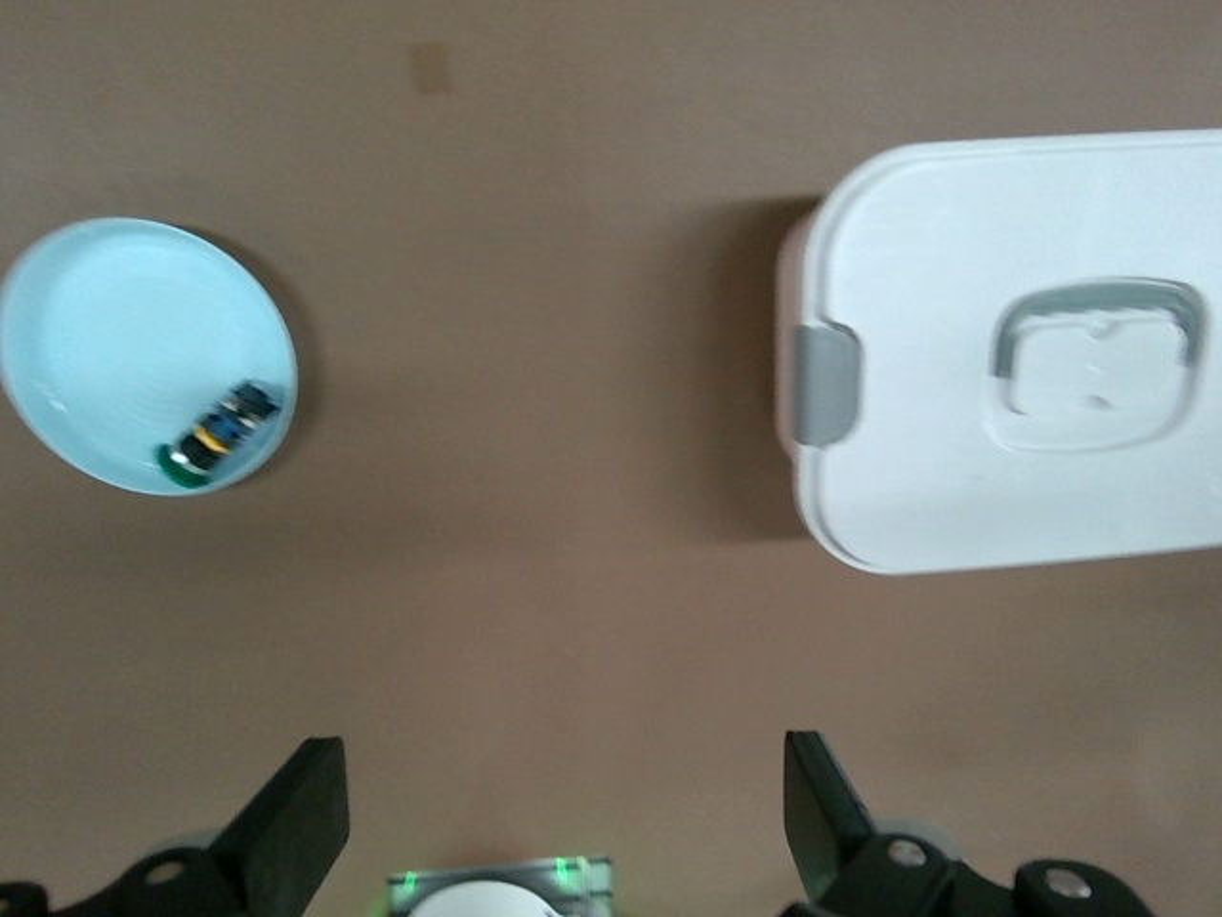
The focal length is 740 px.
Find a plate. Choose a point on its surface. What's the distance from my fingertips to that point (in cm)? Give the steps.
Where the fingertips would meet: at (570, 746), depth ≈ 16.4 cm
Plate: at (134, 323), depth ≈ 50.0 cm
Ahead = object depth - fingertip depth = 50.0 - 16.4 = 33.6 cm
Right of the fingertips ≈ -31.8 cm
Down from the fingertips ≈ -16.0 cm
Straight-line distance = sqrt(ahead^2 + right^2 + down^2) = sqrt(33.6^2 + (-31.8)^2 + (-16.0)^2) = 49.0 cm
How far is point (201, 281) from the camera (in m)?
0.495
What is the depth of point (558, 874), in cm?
67.1
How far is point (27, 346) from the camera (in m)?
0.492
